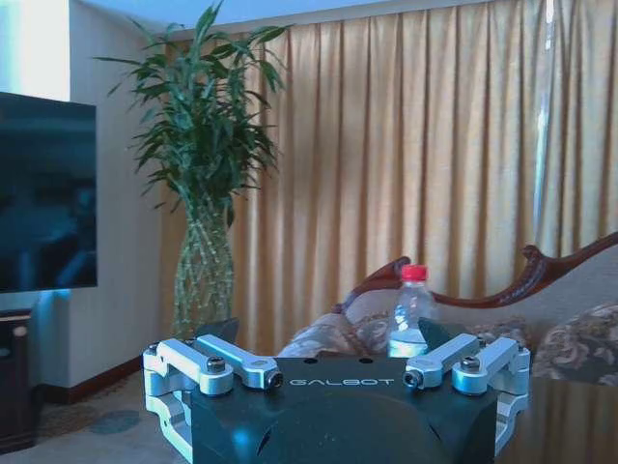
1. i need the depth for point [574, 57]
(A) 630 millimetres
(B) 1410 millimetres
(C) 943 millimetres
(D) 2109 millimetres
D
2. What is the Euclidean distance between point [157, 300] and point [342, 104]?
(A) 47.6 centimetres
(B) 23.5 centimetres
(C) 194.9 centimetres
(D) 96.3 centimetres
C
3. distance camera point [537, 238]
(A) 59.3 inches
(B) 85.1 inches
B
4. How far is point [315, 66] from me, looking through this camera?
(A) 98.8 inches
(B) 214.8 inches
A
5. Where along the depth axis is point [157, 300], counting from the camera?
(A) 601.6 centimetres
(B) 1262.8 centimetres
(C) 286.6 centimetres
C
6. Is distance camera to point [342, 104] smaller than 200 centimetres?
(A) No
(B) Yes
A
